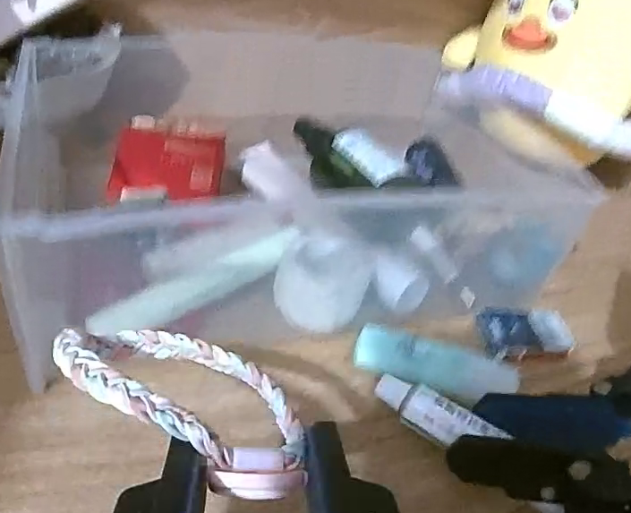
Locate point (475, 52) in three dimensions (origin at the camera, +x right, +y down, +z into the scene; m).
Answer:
(0.139, -0.175, 0.437)

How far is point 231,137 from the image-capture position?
1.073 ft

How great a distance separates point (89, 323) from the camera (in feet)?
0.57

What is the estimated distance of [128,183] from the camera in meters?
0.26

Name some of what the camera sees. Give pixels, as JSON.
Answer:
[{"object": "braided bracelet", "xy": [169, 378]}]

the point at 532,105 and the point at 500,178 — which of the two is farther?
the point at 532,105

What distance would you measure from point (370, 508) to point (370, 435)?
0.385 ft

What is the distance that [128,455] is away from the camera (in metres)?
0.17

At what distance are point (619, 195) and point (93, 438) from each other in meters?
0.45

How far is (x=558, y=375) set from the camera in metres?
0.25

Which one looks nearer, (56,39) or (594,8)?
(56,39)

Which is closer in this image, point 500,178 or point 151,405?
point 151,405

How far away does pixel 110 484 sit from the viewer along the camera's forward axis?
6.40 inches

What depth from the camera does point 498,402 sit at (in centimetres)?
18.4

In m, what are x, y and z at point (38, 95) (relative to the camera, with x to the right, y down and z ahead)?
(-0.143, -0.088, 0.256)

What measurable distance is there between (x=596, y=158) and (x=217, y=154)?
281 millimetres

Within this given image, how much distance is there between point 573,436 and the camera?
168 millimetres

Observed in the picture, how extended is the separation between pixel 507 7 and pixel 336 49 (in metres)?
0.18
